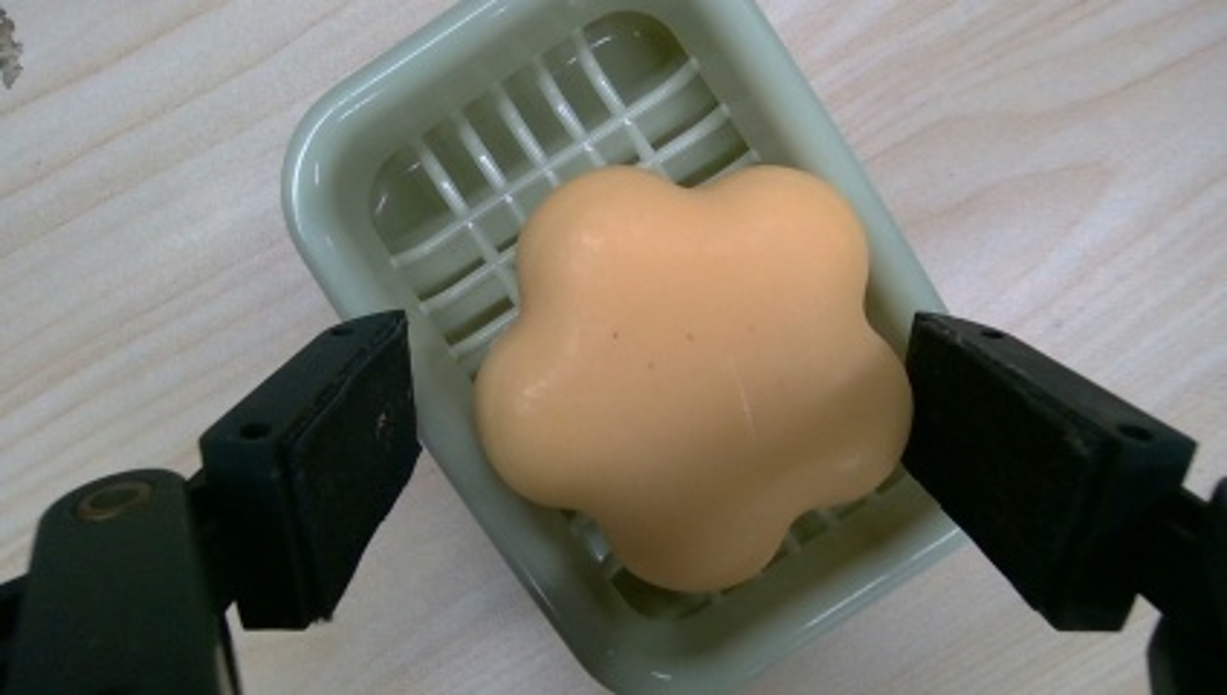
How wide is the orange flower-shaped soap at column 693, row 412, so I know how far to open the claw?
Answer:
~58 millimetres
